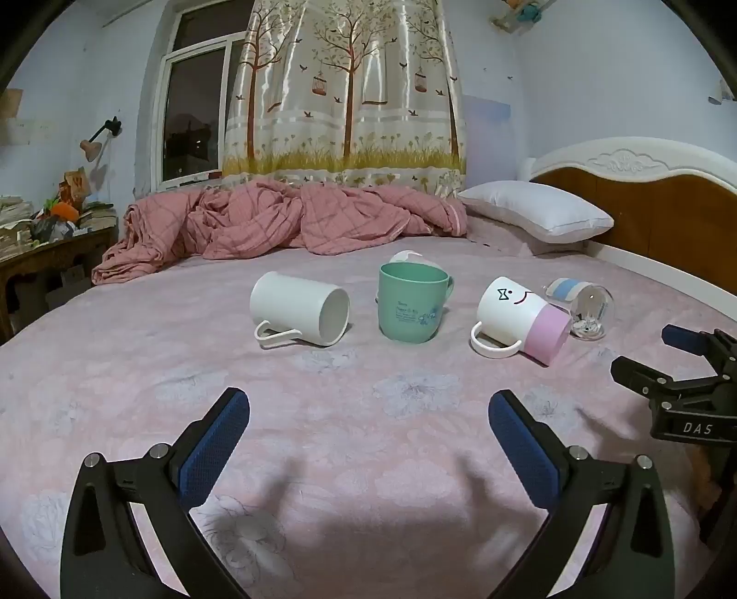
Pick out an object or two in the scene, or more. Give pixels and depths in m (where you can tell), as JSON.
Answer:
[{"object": "pink bed sheet", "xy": [369, 438], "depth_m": 0.194}, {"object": "headboard", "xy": [654, 194]}, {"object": "blue band", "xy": [566, 290]}, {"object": "green cup", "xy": [411, 303], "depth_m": 0.334}, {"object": "plain white mug", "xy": [300, 308], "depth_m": 0.323}, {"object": "crumpled pink quilt", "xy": [286, 221], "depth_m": 0.970}]

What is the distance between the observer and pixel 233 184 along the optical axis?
1.138 meters

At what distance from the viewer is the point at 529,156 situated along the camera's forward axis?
129.7cm

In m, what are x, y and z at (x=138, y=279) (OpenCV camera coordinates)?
(-0.735, -0.093, 0.690)

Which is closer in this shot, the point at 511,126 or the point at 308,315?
the point at 308,315

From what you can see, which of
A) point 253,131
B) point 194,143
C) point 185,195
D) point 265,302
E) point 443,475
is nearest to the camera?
point 443,475

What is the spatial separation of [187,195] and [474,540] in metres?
1.238

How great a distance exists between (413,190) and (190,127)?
1356 millimetres

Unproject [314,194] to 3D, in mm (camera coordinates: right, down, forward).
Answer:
(-206, -450, 1043)

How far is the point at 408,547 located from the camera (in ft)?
0.347

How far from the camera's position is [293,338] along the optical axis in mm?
334

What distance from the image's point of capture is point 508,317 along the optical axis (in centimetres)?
29.6

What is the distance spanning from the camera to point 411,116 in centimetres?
109.4

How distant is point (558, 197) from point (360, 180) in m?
0.881

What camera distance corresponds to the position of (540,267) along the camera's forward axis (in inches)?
27.88

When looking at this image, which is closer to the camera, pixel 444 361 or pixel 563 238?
pixel 444 361

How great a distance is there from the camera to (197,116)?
1.149 metres

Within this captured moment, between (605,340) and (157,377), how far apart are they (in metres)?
0.577
